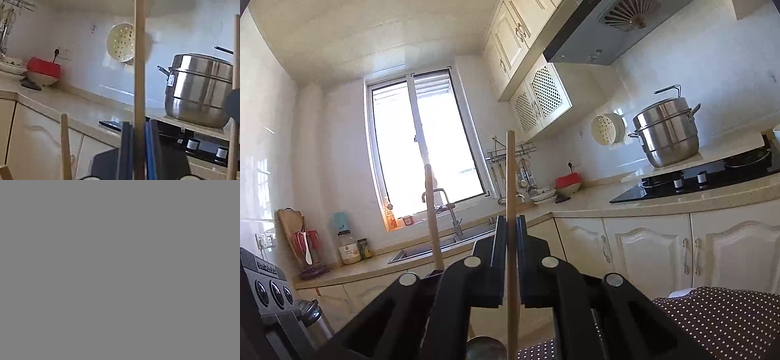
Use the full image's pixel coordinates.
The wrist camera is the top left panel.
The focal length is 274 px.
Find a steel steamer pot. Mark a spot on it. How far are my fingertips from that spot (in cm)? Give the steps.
Where the fingertips would meet: pixel (135, 133), depth: about 13.1 cm
Steel steamer pot: pixel (200, 89), depth: about 95.2 cm
Forward = object depth - fingertip depth = 95.2 - 13.1 = 82.1 cm
Right of the fingertips: about 23.1 cm
Down from the fingertips: about 6.2 cm
Total distance = sqrt(forward^2 + right^2 + down^2) = sqrt(82.1^2 + 23.1^2 + 6.2^2) = 85.5 cm
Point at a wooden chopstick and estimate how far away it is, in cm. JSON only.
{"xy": [139, 75], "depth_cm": 15.1}
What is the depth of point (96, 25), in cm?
172.9
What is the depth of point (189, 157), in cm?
76.5
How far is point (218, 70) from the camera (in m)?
0.953
